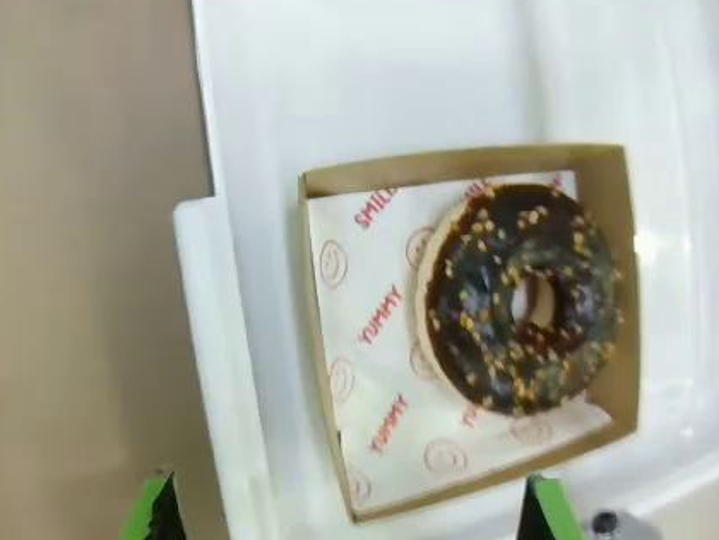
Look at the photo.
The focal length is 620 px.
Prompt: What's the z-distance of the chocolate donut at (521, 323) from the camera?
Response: Relative to the camera, the chocolate donut at (521, 323) sits at a depth of 9.6 inches.

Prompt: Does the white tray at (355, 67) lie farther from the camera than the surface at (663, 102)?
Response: no

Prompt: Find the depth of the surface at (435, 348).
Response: Judging by eye, the surface at (435, 348) is 9.1 inches from the camera.

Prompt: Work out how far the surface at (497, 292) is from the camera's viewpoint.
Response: Measured from the camera, the surface at (497, 292) is 9.1 inches away.

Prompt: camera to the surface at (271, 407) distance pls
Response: The camera sees the surface at (271, 407) at a depth of 8.9 inches.

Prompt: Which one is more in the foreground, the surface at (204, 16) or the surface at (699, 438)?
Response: Weighing the surface at (204, 16) against the surface at (699, 438) for camera distance, the nearer is the surface at (204, 16).

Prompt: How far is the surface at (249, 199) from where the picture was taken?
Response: The camera is separated from the surface at (249, 199) by 8.7 inches.

